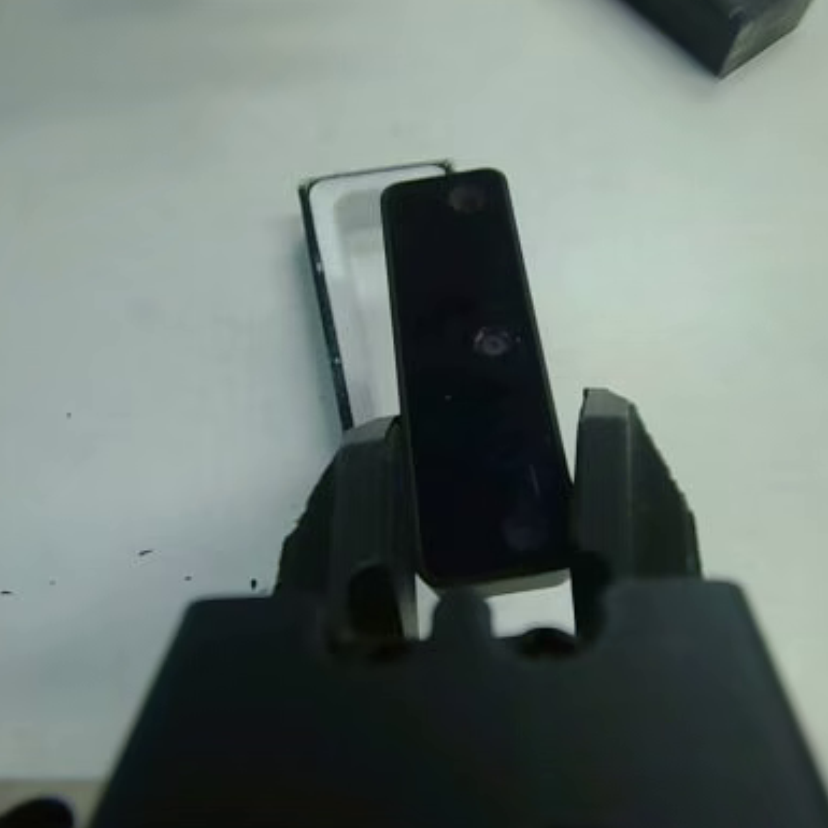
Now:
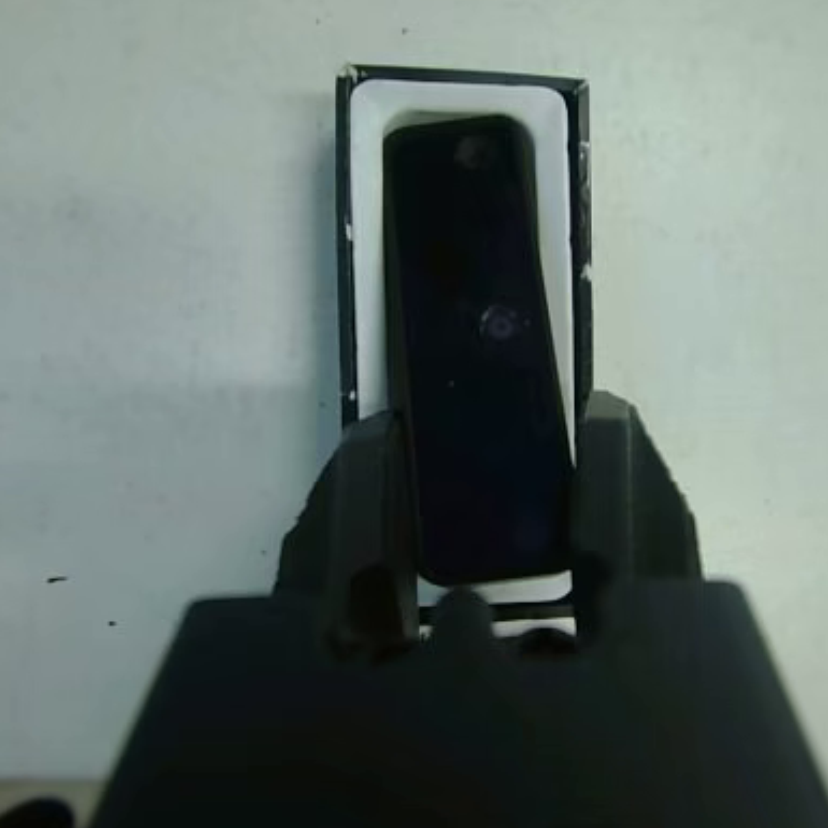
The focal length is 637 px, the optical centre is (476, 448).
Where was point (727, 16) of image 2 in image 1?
[542, 117]
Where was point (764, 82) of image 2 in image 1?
[578, 146]
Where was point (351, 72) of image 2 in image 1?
[307, 181]
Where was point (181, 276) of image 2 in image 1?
[214, 334]
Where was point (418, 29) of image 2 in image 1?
[345, 166]
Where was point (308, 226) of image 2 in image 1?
[294, 288]
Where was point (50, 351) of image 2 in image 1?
[130, 397]
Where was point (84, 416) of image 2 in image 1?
[156, 434]
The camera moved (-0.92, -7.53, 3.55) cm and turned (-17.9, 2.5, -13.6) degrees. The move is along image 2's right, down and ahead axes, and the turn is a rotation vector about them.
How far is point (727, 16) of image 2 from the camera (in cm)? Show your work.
Same point in image 1: (542, 117)
Lens distortion: small
Corrected for the turn = (542, 117) rotated by (17.9, -2.5, 13.6) degrees = (649, -159)
Disparity in y = -159 - 16 = -175 px
Pixels from centre = -159 - 448 = -607 px
Depth = (focal length * move down - pixels from centre * move ahead) / disparity = (637 * (-7.53) - (-607) * 3.55) / (-175) = (-4796.61 - (-2154.85)) / (-175) = -2641.76 / (-175) = 15.1 cm
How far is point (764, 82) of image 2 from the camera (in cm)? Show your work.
Same point in image 1: (578, 146)
Lens distortion: small
Corrected for the turn = (578, 146) rotated by (17.9, -2.5, 13.6) degrees = (679, -104)
Disparity in y = -104 - 82 = -186 px
Pixels from centre = -104 - 448 = -552 px
Depth = (focal length * move down - pixels from centre * move ahead) / disparity = (637 * (-7.53) - (-552) * 3.55) / (-186) = (-4796.61 - (-1959.6)) / (-186) = -2837.01 / (-186) = 15.3 cm
